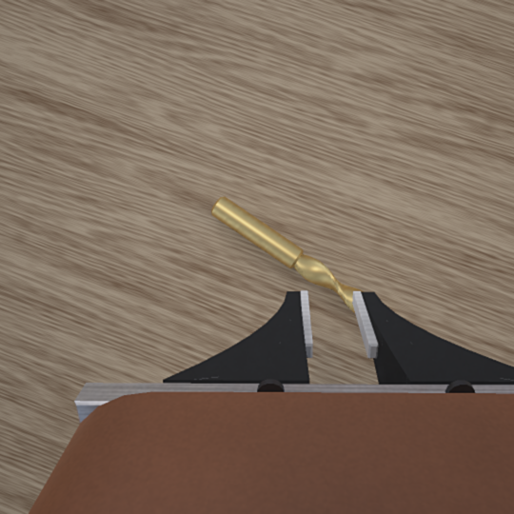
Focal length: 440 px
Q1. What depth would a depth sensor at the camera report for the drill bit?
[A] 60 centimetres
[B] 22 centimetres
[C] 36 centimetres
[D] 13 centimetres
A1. B

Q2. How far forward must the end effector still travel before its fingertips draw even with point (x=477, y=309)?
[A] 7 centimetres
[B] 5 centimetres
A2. A

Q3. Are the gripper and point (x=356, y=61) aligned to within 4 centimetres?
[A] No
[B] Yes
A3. A

